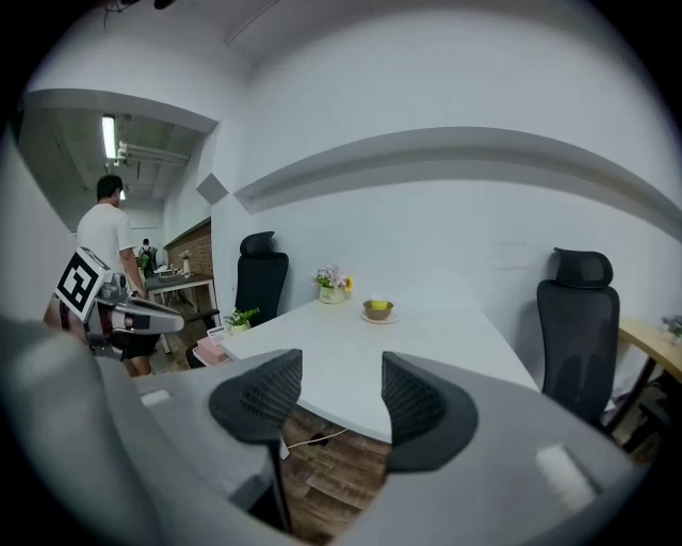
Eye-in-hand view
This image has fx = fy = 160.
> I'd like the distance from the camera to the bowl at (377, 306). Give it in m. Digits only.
0.566
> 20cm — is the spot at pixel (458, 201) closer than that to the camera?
no
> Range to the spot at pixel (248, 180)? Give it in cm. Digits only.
90.5
